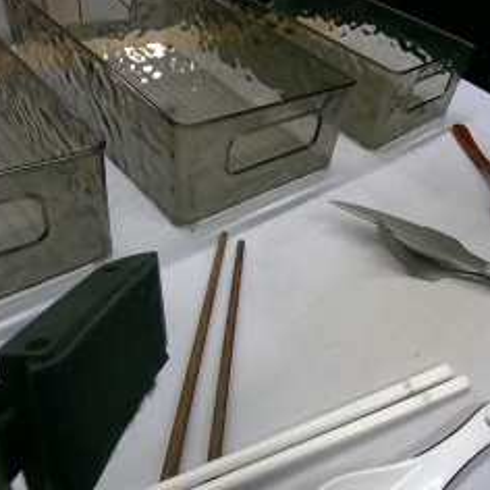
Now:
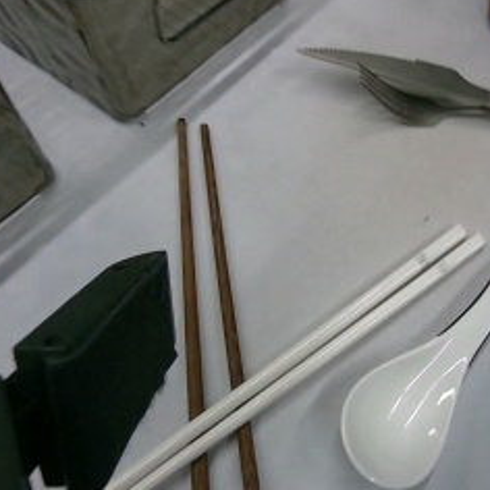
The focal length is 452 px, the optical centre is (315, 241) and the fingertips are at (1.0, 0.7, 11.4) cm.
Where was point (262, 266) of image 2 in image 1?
[262, 362]
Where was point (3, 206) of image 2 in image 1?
[62, 265]
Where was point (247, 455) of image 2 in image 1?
out of view
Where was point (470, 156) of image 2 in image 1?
[464, 311]
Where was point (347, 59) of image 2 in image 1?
[369, 214]
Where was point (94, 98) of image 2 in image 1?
[161, 204]
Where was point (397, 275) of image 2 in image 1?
[383, 394]
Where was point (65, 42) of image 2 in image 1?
[157, 159]
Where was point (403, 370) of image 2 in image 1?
[369, 483]
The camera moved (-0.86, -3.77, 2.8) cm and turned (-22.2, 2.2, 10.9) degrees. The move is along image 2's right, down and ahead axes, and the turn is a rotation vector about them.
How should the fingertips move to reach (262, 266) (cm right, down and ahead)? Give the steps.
Same point in image 1: (262, 362)
Lens distortion: small
Without the rotation = (262, 362) rotated by (22.2, -2.2, -10.9) degrees = (253, 194)
Parallax in y = 194 - 266 = -72 px
Pixels from centre = 194 - 241 = -47 px
Depth = (focal length * move down - pixels from centre * move ahead) / parallax = (452 * (-3.77) - (-47) * 2.8) / (-72) = (-1704.04 - (-131.6)) / (-72) = -1572.44 / (-72) = 21.8 cm
Right of the camera = (x - centre x) * depth / focal length = (262 - 315) * 21.8 / 452 = -2.6 cm
Down from the camera = (y - centre y) * depth / focal length = (266 - 241) * 21.8 / 452 = 1.2 cm
Offset = (right, down, depth) - fingertips = (-2.6, 1.2, 21.8) - (1.0, 0.7, 11.4) = (-3.6, 0.5, 10.4) cm
Would the fingertips close on that exact spot? no
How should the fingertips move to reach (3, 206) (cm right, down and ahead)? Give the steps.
Same point in image 1: (62, 265)
Lens distortion: small
Without the rotation = (62, 265) rotated by (22.2, -2.2, -10.9) degrees = (22, 138)
Parallax in y = 138 - 206 = -68 px
Pixels from centre = 138 - 241 = -103 px
Depth = (focal length * move down - pixels from centre * move ahead) / parallax = (452 * (-3.77) - (-103) * 2.8) / (-68) = (-1704.04 - (-288.4)) / (-68) = -1415.64 / (-68) = 20.8 cm
Right of the camera ≈ -14.6 cm
Down from the camera ≈ -1.6 cm
Offset = (right, down, depth) - fingertips = (-14.6, -1.6, 20.8) - (1.0, 0.7, 11.4) = (-15.6, -2.3, 9.4) cm
Would the fingertips close on that exact spot? no
